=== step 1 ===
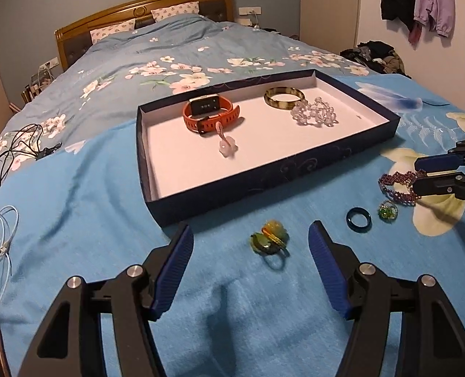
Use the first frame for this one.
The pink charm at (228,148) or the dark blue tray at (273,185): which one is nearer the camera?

dark blue tray

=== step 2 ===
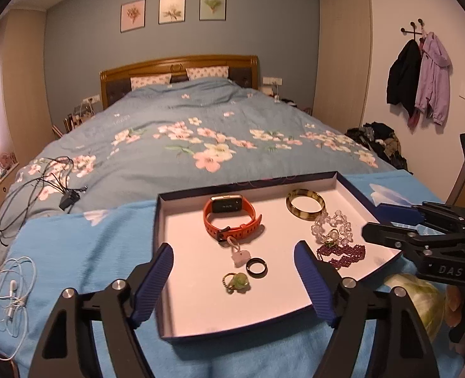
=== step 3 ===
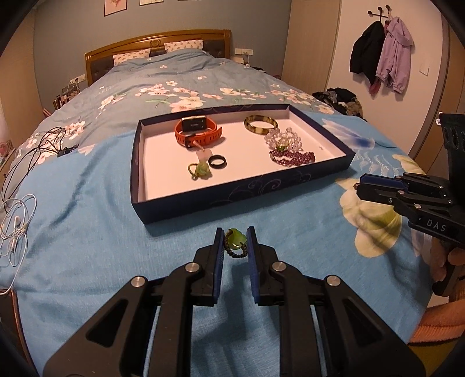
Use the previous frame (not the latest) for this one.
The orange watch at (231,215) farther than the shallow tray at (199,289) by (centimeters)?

8.8

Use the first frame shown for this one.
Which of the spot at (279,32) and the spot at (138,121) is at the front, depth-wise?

spot at (138,121)

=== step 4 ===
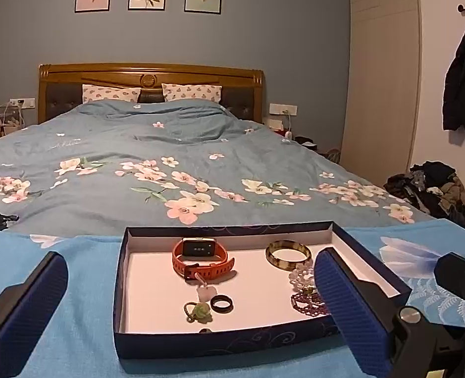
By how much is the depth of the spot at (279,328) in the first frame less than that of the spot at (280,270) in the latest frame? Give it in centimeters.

24.9

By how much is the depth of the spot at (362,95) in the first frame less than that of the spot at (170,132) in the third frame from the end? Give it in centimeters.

36.1

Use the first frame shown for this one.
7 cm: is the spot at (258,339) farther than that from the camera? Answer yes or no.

Yes

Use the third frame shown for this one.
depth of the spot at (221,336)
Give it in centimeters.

9.5

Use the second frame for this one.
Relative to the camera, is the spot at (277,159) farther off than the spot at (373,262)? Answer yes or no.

Yes

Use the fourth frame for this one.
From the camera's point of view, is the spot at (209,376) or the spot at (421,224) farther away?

spot at (421,224)

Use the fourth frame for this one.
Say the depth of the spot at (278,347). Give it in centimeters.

24.4

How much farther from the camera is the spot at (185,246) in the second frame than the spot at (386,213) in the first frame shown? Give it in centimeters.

6.2

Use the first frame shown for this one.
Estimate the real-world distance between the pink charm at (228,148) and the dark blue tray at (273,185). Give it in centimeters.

7.1

